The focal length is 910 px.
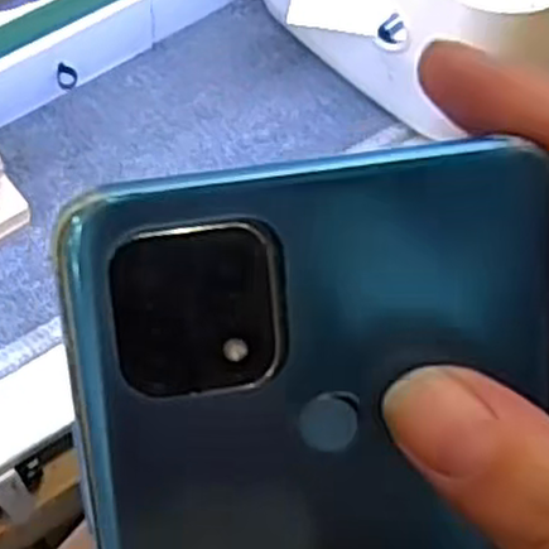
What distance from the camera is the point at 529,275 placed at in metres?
0.145

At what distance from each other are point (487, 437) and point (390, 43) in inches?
16.11

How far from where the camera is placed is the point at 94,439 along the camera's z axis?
5.42 inches

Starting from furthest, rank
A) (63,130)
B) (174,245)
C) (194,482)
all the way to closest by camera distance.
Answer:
(63,130) > (194,482) > (174,245)

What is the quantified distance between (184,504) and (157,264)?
0.051 m

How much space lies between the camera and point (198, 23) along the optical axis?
23.36 inches

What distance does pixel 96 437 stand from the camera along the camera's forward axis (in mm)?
138

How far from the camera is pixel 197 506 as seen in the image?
15.9cm

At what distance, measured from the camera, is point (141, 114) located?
55.6 centimetres

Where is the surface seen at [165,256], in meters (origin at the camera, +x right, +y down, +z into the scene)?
(-0.016, -0.003, 0.128)

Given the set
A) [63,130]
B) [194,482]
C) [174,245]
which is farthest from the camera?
[63,130]

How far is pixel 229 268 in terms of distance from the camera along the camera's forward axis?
0.430 feet

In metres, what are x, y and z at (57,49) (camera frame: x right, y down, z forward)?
(-0.129, -0.134, 0.527)

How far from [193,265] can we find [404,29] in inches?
15.75

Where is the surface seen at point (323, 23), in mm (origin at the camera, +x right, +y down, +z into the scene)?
(26, -141, 514)

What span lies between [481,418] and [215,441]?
0.049 metres

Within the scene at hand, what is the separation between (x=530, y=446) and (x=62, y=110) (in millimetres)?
464

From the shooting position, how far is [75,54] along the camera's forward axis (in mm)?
536

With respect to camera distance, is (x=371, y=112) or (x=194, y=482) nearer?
(x=194, y=482)

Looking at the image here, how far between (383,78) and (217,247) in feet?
1.408

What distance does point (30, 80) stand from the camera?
1.710ft

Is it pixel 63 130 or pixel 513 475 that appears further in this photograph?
pixel 63 130

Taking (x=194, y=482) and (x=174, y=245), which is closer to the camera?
(x=174, y=245)
